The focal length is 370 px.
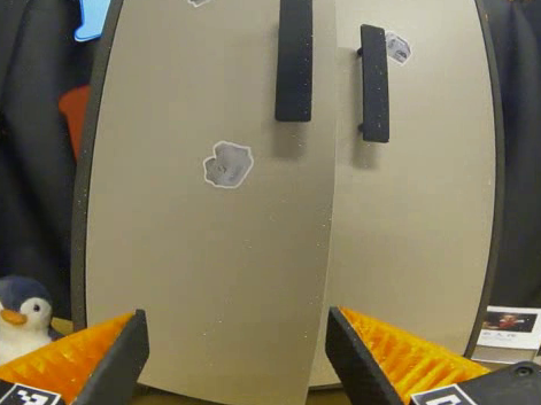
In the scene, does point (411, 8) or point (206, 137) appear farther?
point (411, 8)

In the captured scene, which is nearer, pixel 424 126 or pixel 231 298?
pixel 231 298

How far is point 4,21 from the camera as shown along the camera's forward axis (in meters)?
0.595

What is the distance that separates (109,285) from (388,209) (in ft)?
0.910

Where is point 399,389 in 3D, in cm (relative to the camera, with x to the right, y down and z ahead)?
(3.9, 6.5, 9.4)

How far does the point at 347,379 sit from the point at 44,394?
10.4 cm

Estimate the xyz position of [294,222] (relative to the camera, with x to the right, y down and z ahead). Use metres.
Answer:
(0.018, 0.017, 0.280)

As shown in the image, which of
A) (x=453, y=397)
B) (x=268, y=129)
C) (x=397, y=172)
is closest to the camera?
(x=453, y=397)

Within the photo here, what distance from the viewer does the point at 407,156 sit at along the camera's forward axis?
0.358 metres

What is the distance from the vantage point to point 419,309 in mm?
366

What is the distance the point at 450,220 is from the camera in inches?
14.86

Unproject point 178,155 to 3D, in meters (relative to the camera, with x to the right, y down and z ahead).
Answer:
(-0.077, -0.044, 0.303)

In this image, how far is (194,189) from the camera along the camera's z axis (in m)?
0.299

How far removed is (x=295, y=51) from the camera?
10.73 inches

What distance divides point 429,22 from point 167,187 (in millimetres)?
366

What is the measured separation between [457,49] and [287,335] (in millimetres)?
405

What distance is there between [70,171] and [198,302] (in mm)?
627

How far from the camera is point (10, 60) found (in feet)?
2.172

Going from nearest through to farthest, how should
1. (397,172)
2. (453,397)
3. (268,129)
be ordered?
(453,397), (268,129), (397,172)

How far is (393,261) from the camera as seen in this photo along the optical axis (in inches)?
14.00

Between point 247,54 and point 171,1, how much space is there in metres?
0.114

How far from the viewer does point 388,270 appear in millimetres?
355
